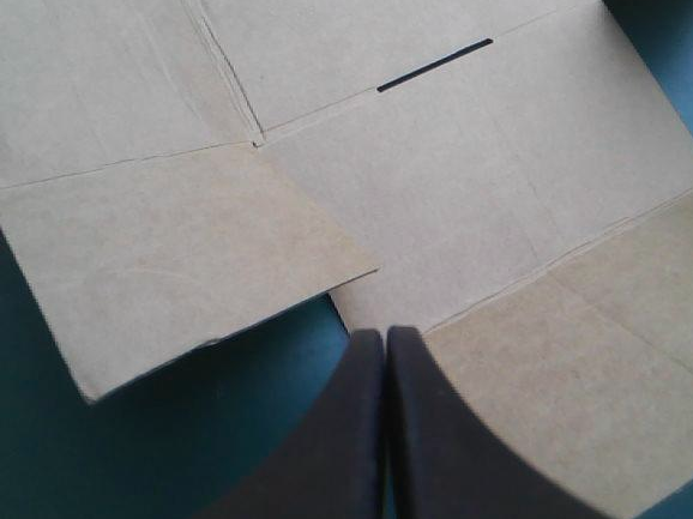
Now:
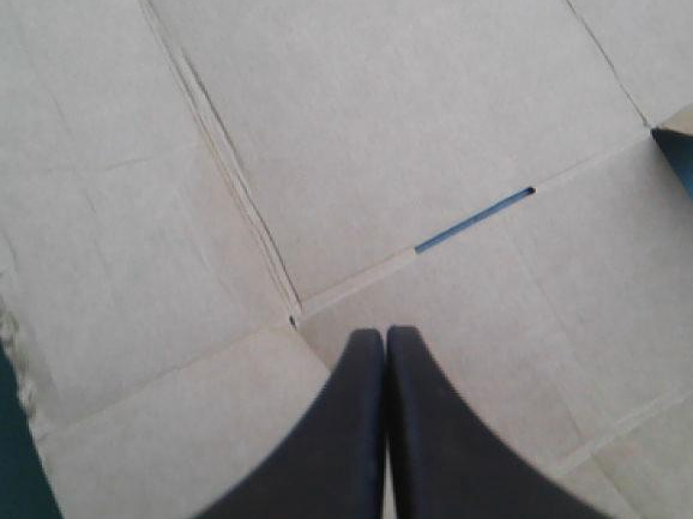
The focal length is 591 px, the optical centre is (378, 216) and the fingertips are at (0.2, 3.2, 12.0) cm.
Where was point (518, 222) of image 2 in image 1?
[477, 68]
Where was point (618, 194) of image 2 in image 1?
[570, 47]
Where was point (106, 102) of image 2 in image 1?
out of view
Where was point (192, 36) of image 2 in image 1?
out of view
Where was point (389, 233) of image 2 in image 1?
[352, 74]
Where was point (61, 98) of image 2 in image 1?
out of view
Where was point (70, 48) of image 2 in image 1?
out of view
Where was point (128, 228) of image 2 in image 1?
[92, 42]
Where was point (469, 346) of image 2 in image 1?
[429, 174]
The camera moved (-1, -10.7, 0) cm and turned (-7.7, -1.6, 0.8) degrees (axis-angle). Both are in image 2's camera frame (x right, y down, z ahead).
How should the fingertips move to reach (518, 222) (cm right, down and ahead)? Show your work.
Same point in image 1: (477, 68)
Lens distortion: small
With the camera's turn undone = (477, 68) rotated by (7.7, 1.6, -0.8) degrees = (496, -23)
Parallax in y = -23 - 222 = -245 px
Pixels from centre = -23 - 216 = -239 px
Depth = (focal length × move down - pixels from centre × move ahead) / parallax = (591 × (-10.7) - (-239) × 0) / (-245) = (-6323.7 - 0) / (-245) = -6323.7 / (-245) = 25.8 cm
Right of the camera = (x - centre x) × depth / focal length = (518 - 378) × 25.8 / 591 = 6.1 cm
Down from the camera = (y - centre y) × depth / focal length = (222 - 216) × 25.8 / 591 = 0.3 cm
Offset = (right, down, depth) - fingertips = (6.1, 0.3, 25.8) - (0.2, 3.2, 12.0) = (5.9, -2.9, 13.8) cm
Between the fingers? no
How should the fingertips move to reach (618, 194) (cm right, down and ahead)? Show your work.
Same point in image 1: (570, 47)
Lens distortion: small
With the camera's turn undone = (570, 47) rotated by (7.7, 1.6, -0.8) degrees = (596, -48)
Parallax in y = -48 - 194 = -242 px
Pixels from centre = -48 - 216 = -264 px
Depth = (focal length × move down - pixels from centre × move ahead) / parallax = (591 × (-10.7) - (-264) × 0) / (-242) = (-6323.7 - 0) / (-242) = -6323.7 / (-242) = 26.1 cm
Right of the camera = (x - centre x) × depth / focal length = (618 - 378) × 26.1 / 591 = 10.6 cm
Down from the camera = (y - centre y) × depth / focal length = (194 - 216) × 26.1 / 591 = -1.0 cm
Offset = (right, down, depth) - fingertips = (10.6, -1.0, 26.1) - (0.2, 3.2, 12.0) = (10.4, -4.2, 14.1) cm
Between the fingers? no
